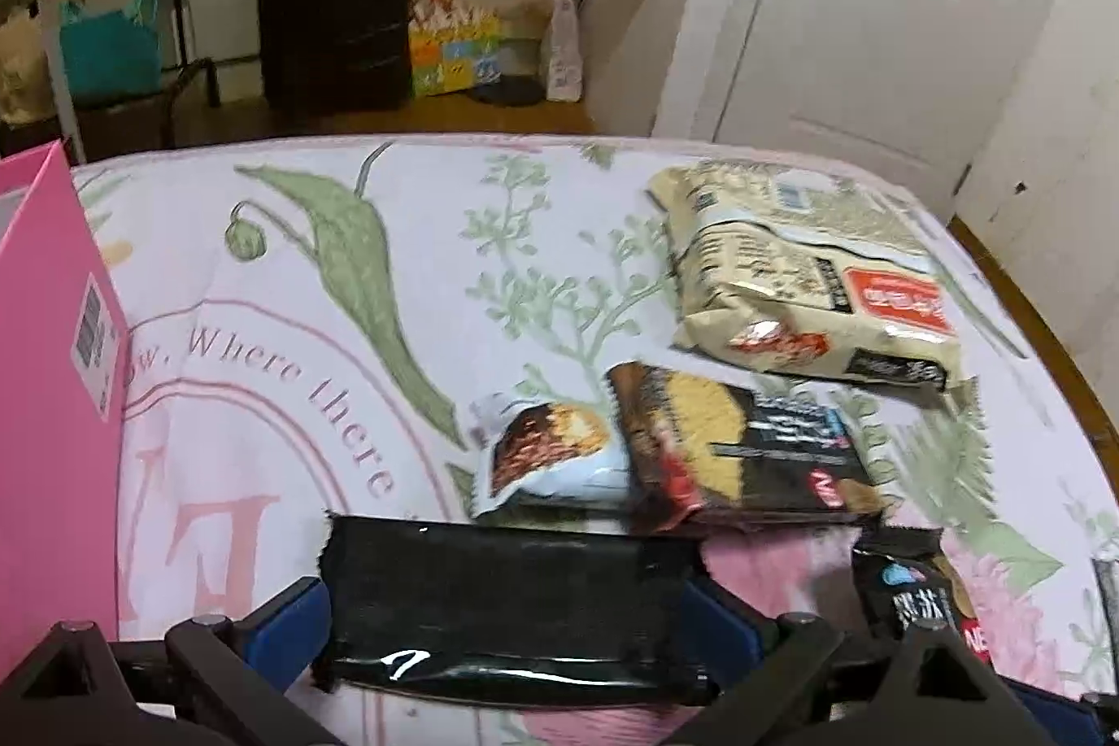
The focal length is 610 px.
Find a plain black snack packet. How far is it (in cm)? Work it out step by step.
Position in the image: (511, 608)
Edges: (513, 709), (524, 530)
Apparent size = √((524 - 513)² + (709 - 530)²) = 179 px
Real size ≈ 5.4 cm
Distance from the camera = focal length × real size / apparent size = 610 × 5.4 / 179 = 18.4 cm
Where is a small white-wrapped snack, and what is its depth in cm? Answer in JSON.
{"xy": [548, 454], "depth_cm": 18.8}
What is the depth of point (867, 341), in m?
0.244
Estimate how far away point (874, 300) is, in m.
0.251
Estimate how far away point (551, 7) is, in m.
1.328
